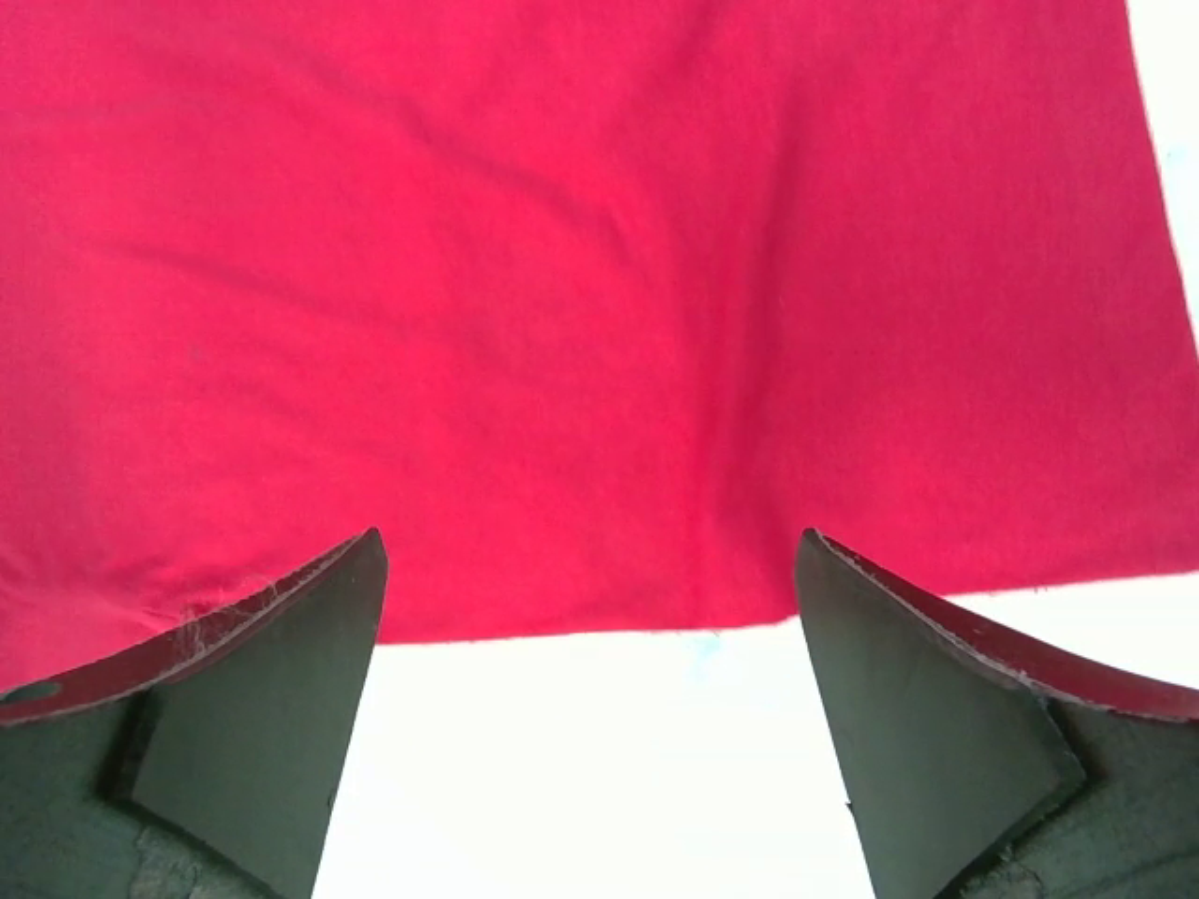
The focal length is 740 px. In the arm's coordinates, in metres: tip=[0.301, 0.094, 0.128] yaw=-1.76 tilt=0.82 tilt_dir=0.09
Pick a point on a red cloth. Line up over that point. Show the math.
Red cloth: pixel (589, 298)
Where the gripper would land: (682, 484)
Error right in the picture ≈ -0.033 m
Error up in the picture ≈ 0.066 m
Picture right, in the arm's axes = (cos(yaw), sin(yaw)) = (cos(-1.76), sin(-1.76)) = (-0.188, -0.982)
Picture up, in the arm's axes = (-sin(yaw), cos(yaw)) = (0.982, -0.188)
Move = error right * picture right + error up * picture up = -0.033 * (-0.188, -0.982) + 0.066 * (0.982, -0.188) = (0.071, 0.020) m
Target = tip + move = (0.301, 0.094) + (0.071, 0.020) = (0.372, 0.114) m
Distance to move = sqrt(0.071^2 + 0.020^2) = 0.074 m
Already lined up (within 0.02 m)? 0.074 >= 0.02, so no
